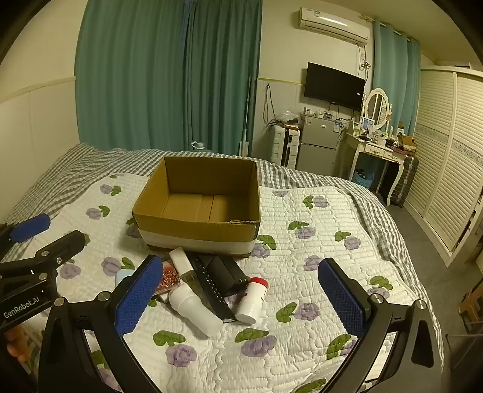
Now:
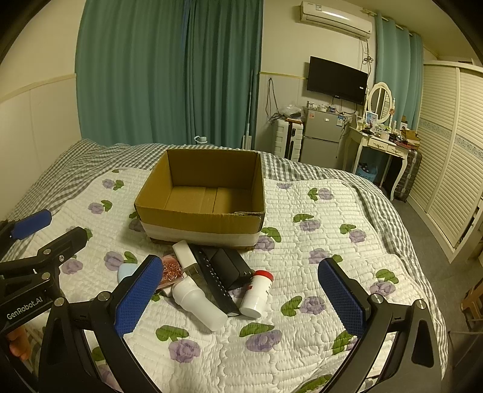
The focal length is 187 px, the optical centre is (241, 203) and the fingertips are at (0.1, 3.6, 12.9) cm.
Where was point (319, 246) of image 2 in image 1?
[314, 253]
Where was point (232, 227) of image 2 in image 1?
[228, 235]
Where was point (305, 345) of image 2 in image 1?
[299, 351]
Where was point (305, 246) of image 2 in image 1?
[300, 253]
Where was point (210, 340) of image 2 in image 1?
[206, 346]
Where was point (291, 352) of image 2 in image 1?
[285, 357]
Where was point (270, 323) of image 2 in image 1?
[265, 329]
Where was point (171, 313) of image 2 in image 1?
[168, 318]
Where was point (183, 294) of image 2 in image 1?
[179, 300]
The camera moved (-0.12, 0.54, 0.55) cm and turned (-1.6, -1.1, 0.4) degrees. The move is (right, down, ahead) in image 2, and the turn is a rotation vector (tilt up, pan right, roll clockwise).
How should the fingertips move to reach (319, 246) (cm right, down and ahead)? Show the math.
In image 1: (314, 253)
Lens distortion: small
With the camera's turn undone = (314, 253) rotated by (1.6, 1.1, -0.4) degrees = (318, 247)
Parallax in x = 318 − 319 = -1 px, too small to triangulate
Depth by eye ≈ 34.0 cm
Right of the camera ≈ 15.5 cm
Down from the camera ≈ 8.5 cm
From the fingertips = (right, down, depth) − fingertips = (15.5, 8.5, 34.0) − (0.1, 3.6, 12.9) = (15.4, 4.9, 21.1) cm
Between the fingers? no
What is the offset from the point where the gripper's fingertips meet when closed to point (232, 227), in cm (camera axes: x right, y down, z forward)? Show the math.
In image 1: (228, 235)
Lens distortion: small
With the camera's turn undone = (228, 235) rotated by (1.6, 1.1, -0.4) degrees = (232, 230)
Parallax in y = 230 − 227 = 3 px, too small to triangulate
Depth by eye ≈ 28.9 cm
Right of the camera = (x − centre x) × depth / focal length = (232 − 241) × 28.9 / 187 = -1.4 cm
Down from the camera = (y − centre y) × depth / focal length = (227 − 203) × 28.9 / 187 = 3.7 cm
From the fingertips = (right, down, depth) − fingertips = (-1.4, 3.7, 28.9) − (0.1, 3.6, 12.9) = (-1.5, 0.1, 16.0) cm
Between the fingers? no
